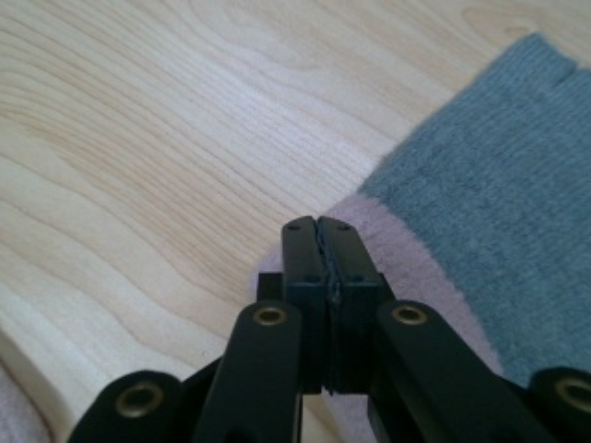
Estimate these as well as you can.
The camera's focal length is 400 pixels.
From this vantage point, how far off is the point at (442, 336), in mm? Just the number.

64

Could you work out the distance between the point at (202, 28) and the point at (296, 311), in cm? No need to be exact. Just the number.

15

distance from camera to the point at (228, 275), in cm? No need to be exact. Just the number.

15

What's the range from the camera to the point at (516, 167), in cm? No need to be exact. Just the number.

15

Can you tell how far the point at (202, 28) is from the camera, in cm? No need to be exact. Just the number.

17

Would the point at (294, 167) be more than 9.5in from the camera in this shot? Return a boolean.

False

